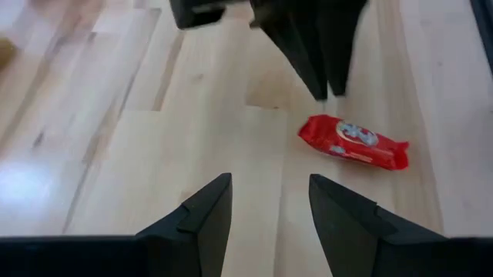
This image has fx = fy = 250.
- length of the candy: 9 cm.
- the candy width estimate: 3 cm.
